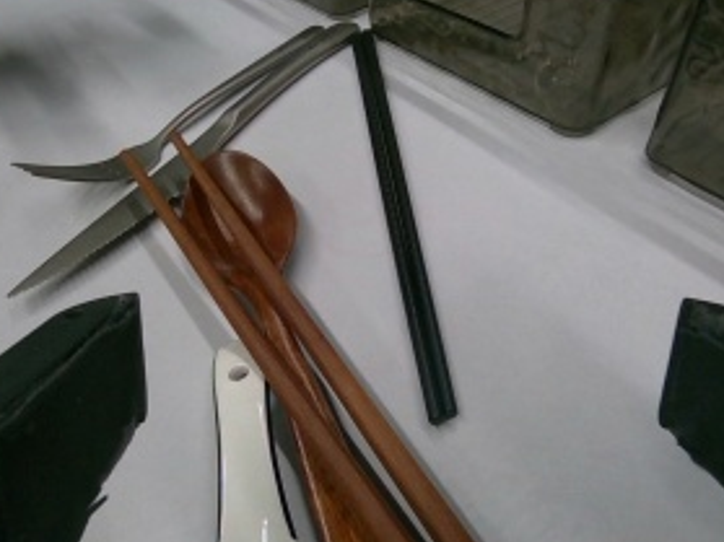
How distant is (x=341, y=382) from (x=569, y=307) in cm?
7.6

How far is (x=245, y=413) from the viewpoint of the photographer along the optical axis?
150 millimetres

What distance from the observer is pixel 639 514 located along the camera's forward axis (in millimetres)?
135

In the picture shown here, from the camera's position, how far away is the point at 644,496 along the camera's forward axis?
0.14 m

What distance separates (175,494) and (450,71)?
226mm

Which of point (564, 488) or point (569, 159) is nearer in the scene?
point (564, 488)

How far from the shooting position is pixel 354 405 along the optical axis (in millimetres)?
153

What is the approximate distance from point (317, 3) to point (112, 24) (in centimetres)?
14.7

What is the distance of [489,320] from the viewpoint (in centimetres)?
17.8

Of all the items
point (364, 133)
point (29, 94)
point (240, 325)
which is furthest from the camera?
point (29, 94)

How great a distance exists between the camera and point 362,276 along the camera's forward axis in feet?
0.64

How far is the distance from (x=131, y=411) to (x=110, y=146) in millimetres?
230

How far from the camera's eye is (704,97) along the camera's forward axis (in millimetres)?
189

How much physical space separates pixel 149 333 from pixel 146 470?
50 mm

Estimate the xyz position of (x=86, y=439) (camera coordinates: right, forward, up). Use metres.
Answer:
(-0.034, 0.068, -0.021)

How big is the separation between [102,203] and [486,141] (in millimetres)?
167

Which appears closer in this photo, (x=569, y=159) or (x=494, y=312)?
(x=494, y=312)

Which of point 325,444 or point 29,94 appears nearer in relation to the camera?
point 325,444

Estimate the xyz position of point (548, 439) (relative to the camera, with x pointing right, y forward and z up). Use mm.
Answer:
(49, 149, -44)

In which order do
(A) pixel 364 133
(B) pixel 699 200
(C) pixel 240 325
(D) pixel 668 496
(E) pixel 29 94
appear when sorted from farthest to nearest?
(E) pixel 29 94 → (A) pixel 364 133 → (B) pixel 699 200 → (C) pixel 240 325 → (D) pixel 668 496

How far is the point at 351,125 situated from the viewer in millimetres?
261

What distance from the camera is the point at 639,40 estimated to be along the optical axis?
0.22m

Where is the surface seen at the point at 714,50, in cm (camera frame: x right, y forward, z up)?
(11.0, 17.9, 6.9)
